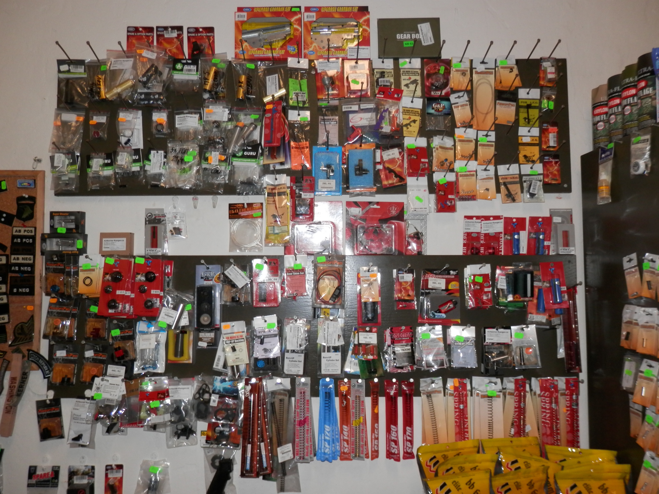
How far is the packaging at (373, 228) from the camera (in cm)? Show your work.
Edge pixels: (345, 227), (405, 227)
True size ≈ 17.5 cm
Size in the image = 405 - 345 = 60 px
Focal length ≈ 480 px
Distance = focal length × true size / size in the image = 480 × 17.5 / 60 = 140.0 cm
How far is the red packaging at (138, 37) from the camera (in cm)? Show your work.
Edge pixels: (126, 38), (154, 38)
True size ≈ 8.3 cm
Size in the image = 154 - 126 = 28 px
Distance = focal length × true size / size in the image = 480 × 8.3 / 28 = 142.3 cm
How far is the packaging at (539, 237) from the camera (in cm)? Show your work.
Edge pixels: (540, 216), (538, 254)
True size ≈ 11.1 cm
Size in the image = √((540 - 538)² + (254 - 216)²) = 38 px
Distance = focal length × true size / size in the image = 480 × 11.1 / 38 = 140.2 cm
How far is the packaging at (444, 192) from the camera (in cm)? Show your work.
Edge pixels: (444, 172), (444, 212)
True size ≈ 11.5 cm
Size in the image = 212 - 172 = 40 px
Distance = focal length × true size / size in the image = 480 × 11.5 / 40 = 138.0 cm
